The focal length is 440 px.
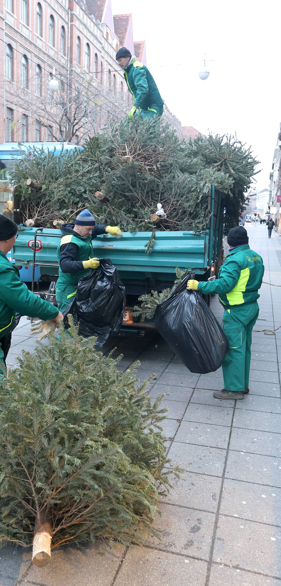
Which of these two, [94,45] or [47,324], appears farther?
[94,45]

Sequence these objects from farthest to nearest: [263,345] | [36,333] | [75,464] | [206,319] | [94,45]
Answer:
1. [94,45]
2. [263,345]
3. [36,333]
4. [206,319]
5. [75,464]

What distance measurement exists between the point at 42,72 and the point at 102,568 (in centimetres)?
3051

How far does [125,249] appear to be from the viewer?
15.9ft

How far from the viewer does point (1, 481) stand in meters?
2.08

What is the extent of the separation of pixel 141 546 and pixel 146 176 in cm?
394

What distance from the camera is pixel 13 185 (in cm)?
580

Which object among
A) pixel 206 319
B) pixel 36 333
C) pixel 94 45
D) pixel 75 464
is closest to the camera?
pixel 75 464

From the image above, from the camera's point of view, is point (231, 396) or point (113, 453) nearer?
point (113, 453)

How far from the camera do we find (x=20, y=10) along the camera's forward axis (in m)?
25.4

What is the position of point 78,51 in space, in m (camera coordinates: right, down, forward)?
(-4.69, -18.16, 33.41)

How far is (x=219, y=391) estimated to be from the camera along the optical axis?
445 centimetres

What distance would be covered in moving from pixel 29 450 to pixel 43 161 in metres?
4.48

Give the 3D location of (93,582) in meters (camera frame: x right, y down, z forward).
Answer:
(-0.23, 1.39, 2.14)

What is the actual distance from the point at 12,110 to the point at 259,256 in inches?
968

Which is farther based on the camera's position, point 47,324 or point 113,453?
point 47,324

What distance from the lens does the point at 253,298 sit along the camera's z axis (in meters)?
4.16

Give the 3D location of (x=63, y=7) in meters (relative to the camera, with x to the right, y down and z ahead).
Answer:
(-5.30, -19.62, 30.61)

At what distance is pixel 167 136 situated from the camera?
5637mm

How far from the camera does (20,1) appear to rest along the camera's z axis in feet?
82.9

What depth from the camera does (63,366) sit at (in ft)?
7.98

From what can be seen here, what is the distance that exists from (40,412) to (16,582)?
84cm

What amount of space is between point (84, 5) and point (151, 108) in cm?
3594
